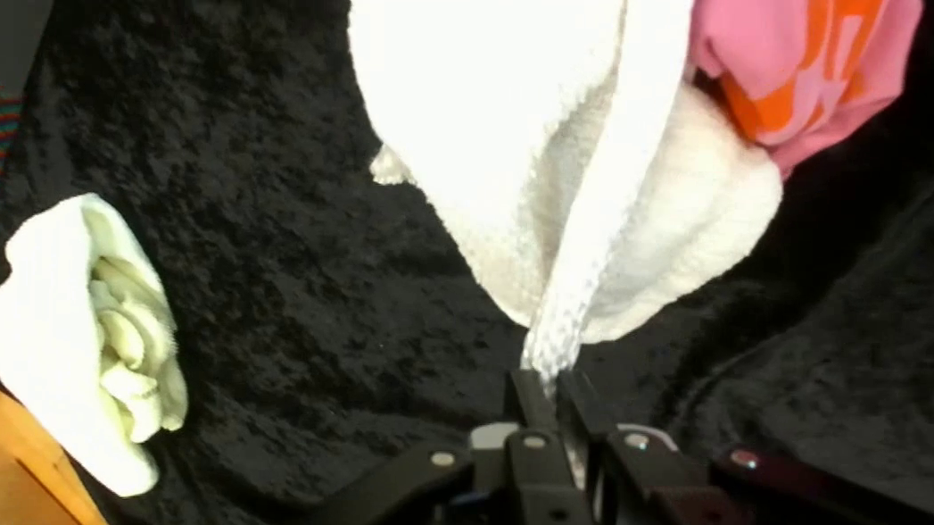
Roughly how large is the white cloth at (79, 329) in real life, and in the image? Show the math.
Physical size ≈ 16.3 cm
Edges: (18, 229), (147, 439)
Apparent size = √((147 - 18)² + (439 - 229)²) = 246 px
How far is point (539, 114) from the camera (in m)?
0.140
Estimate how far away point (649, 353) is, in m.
0.285
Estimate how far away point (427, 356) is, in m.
0.343
